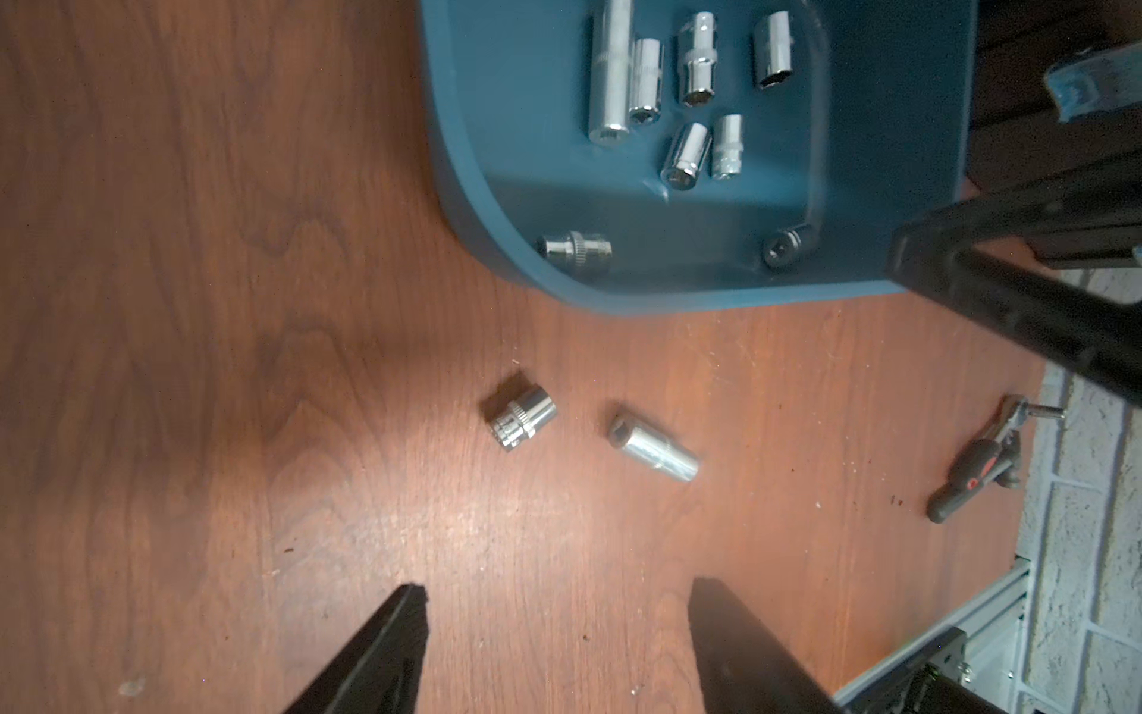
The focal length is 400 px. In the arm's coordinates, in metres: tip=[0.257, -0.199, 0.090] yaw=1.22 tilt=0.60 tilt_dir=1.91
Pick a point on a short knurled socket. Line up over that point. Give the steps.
Short knurled socket: pixel (518, 415)
Spot straight below the gripper: (474, 475)
Error right in the image ≈ 0.014 m
Error up in the image ≈ 0.025 m
Image right, in the arm's axes = (cos(yaw), sin(yaw)) = (cos(1.22), sin(1.22)) = (0.344, 0.939)
Image up, in the arm's axes = (-sin(yaw), cos(yaw)) = (-0.939, 0.344)
Move = error right × image right + error up × image up = 0.014 × (0.344, 0.939) + 0.025 × (-0.939, 0.344) = (-0.019, 0.022) m
New position = tip + move = (0.257, -0.199) + (-0.019, 0.022) = (0.238, -0.177) m
Distance to move = √((-0.019)² + 0.022²) = 0.029 m
Lined up before moving (within 0.02 m)? 0.029 ≥ 0.02, so no
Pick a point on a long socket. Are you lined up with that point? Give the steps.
Long socket: pixel (655, 447)
Spot straight below the gripper: (474, 475)
Error right in the image ≈ 0.081 m
Error up in the image ≈ 0.004 m
Image right, in the arm's axes = (cos(yaw), sin(yaw)) = (cos(1.22), sin(1.22)) = (0.344, 0.939)
Image up, in the arm's axes = (-sin(yaw), cos(yaw)) = (-0.939, 0.344)
Move = error right × image right + error up × image up = 0.081 × (0.344, 0.939) + 0.004 × (-0.939, 0.344) = (0.024, 0.077) m
New position = tip + move = (0.257, -0.199) + (0.024, 0.077) = (0.281, -0.122) m
Distance to move = √(0.024² + 0.077²) = 0.081 m
Lined up (within 0.02 m)? 0.081 ≥ 0.02, so no
